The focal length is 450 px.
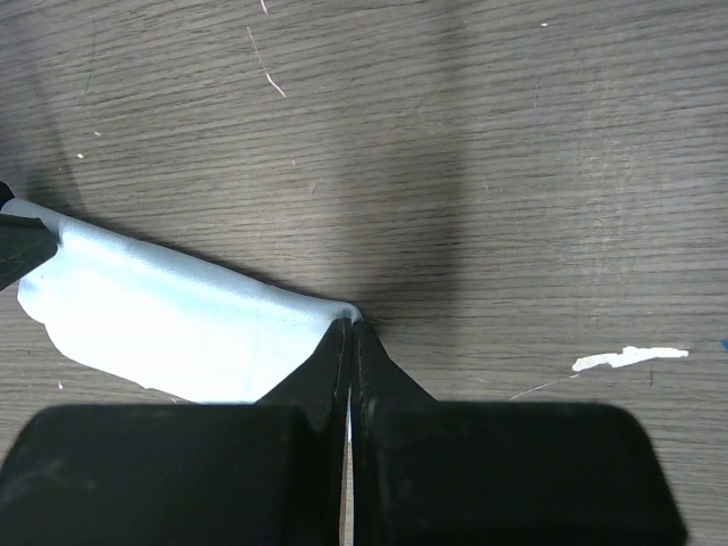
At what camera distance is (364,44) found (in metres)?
0.118

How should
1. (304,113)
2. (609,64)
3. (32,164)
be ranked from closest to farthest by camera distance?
(609,64)
(304,113)
(32,164)

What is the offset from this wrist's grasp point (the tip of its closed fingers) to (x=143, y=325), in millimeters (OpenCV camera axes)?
(-81, 1, 24)

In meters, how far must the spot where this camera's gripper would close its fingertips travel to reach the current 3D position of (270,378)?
0.041

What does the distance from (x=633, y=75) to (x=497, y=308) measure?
0.228 feet

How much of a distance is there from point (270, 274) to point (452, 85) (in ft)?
0.268

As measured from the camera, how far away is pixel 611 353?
0.133 m

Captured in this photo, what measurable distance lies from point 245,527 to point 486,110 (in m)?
0.114

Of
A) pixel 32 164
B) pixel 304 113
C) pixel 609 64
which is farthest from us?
pixel 32 164

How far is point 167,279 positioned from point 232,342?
3.2 centimetres

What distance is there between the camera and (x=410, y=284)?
0.141 metres

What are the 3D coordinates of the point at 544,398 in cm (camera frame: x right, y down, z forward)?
(6.1, 3.9, 14.4)

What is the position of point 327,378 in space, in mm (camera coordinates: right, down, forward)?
(-7, 21, 95)

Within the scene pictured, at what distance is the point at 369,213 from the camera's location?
5.32 inches

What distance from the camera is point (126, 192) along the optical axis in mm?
154

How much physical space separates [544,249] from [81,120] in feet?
0.503

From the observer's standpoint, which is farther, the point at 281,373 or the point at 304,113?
the point at 281,373

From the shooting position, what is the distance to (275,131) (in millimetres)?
133

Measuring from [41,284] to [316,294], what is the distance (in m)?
0.116

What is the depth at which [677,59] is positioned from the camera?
103mm

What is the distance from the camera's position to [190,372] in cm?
17.8

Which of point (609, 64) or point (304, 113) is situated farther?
point (304, 113)

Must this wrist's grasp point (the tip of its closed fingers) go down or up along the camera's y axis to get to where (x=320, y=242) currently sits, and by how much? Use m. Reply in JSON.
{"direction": "up", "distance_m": 0.029}

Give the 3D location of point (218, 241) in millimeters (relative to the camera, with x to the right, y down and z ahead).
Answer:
(-47, -12, 152)

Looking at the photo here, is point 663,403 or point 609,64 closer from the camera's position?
point 609,64

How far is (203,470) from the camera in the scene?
0.105 ft

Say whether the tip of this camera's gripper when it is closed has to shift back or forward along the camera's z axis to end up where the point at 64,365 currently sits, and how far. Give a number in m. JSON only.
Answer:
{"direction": "forward", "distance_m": 0.048}
